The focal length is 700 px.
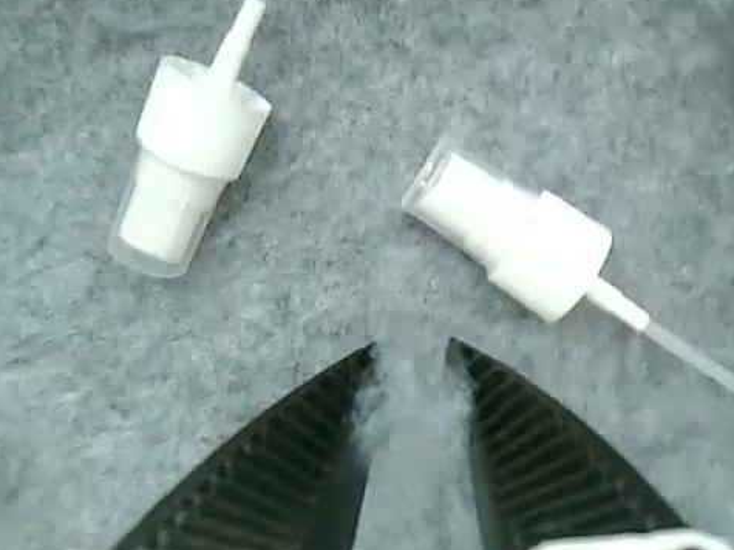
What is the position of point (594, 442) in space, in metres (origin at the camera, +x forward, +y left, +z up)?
(0.100, -0.033, -0.024)

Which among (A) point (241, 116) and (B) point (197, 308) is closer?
(A) point (241, 116)

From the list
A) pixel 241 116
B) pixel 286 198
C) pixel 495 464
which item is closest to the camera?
pixel 495 464

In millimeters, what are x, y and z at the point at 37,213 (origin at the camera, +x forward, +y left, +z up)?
(162, 74, 14)

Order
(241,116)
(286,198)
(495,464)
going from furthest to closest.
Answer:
(286,198)
(241,116)
(495,464)

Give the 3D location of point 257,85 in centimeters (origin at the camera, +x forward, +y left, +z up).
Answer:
(15.3, 2.4, 4.1)

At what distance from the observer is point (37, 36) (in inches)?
6.04

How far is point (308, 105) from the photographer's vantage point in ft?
0.502

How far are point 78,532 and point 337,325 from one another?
0.084 m

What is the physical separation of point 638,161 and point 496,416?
2.92 inches

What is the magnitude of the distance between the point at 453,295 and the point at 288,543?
0.275 feet

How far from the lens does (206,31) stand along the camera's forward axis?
0.151 metres

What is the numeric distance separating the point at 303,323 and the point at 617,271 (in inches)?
2.90

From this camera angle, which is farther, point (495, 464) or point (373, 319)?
point (373, 319)

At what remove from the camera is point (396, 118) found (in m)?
0.152

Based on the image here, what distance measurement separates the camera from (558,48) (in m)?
0.147

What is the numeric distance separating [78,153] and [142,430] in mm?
66

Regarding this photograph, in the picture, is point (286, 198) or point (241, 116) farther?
point (286, 198)

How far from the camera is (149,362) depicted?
0.169 m

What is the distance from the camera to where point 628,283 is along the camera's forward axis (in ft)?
0.518

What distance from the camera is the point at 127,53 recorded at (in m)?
0.153

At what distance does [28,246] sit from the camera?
0.164 meters

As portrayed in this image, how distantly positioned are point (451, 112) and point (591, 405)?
77 mm
